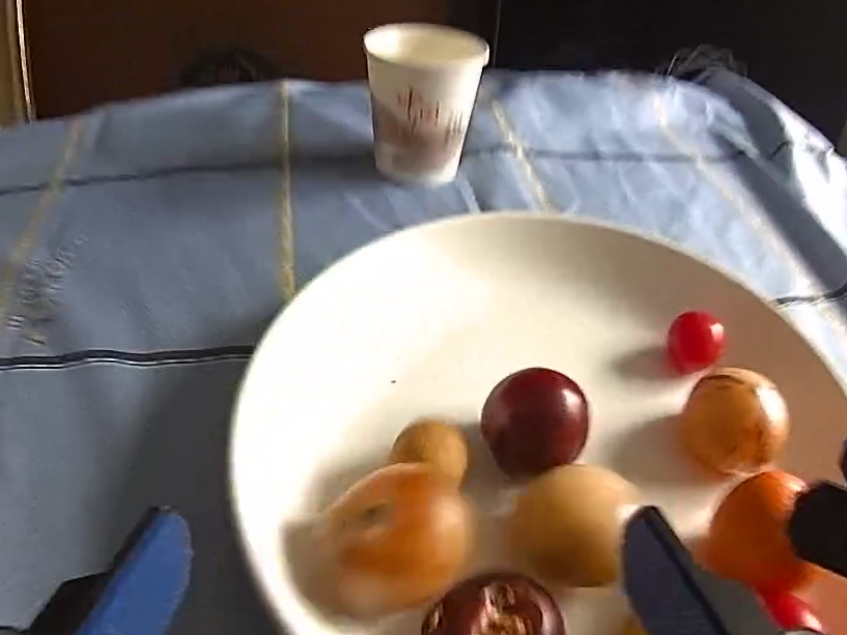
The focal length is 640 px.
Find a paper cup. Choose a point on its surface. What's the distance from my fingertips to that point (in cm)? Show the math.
Where the fingertips would meet: at (401, 516), depth ≈ 13.1 cm
Paper cup: at (424, 104), depth ≈ 34.2 cm
Forward = object depth - fingertip depth = 34.2 - 13.1 = 21.1 cm
Right of the fingertips ≈ 1.3 cm
Down from the fingertips ≈ -17.4 cm
Straight-line distance = sqrt(forward^2 + right^2 + down^2) = sqrt(21.1^2 + 1.3^2 + (-17.4)^2) = 27.4 cm
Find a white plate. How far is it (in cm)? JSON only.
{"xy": [462, 309], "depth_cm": 28.9}
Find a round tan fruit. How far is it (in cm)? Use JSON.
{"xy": [572, 521], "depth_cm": 18.7}
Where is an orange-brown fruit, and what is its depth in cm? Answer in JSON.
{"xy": [401, 537], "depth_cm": 17.8}
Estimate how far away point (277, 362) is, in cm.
22.9
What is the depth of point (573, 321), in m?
0.295
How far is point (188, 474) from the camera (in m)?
0.230
